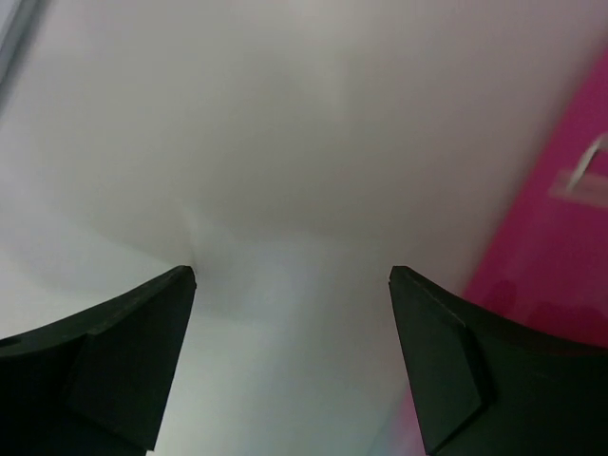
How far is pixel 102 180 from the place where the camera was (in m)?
0.133

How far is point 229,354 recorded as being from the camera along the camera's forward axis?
6.54 inches

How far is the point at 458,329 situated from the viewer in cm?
8.5

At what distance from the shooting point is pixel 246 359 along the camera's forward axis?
168 millimetres

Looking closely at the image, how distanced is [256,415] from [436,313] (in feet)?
0.403

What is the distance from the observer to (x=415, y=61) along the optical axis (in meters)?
0.124

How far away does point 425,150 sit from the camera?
135 mm

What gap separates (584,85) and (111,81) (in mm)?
161

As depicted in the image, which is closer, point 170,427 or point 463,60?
point 463,60

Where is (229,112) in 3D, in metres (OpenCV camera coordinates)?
(-0.025, -0.040, 0.127)

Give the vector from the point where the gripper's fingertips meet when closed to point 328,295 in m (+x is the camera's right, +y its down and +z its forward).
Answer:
(0.016, 0.011, 0.007)

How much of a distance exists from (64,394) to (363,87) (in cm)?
11.7

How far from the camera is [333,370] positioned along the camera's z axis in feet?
0.570

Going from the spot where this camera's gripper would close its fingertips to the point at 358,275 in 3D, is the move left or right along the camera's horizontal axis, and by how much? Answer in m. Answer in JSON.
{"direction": "right", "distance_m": 0.029}

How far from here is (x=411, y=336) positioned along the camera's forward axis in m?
0.122

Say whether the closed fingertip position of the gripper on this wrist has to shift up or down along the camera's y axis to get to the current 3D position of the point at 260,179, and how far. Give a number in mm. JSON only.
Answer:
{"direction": "up", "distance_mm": 35}

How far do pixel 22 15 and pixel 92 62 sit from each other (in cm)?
2.1

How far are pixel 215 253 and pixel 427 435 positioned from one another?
0.096 m

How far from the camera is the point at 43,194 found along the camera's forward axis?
13.3cm

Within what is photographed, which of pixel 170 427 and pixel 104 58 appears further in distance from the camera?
pixel 170 427

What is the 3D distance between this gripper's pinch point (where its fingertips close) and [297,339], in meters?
0.036

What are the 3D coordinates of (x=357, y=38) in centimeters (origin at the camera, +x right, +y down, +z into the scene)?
(1.8, -6.2, 12.0)

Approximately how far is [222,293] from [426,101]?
106 mm

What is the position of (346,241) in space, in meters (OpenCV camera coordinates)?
(0.017, 0.004, 0.148)
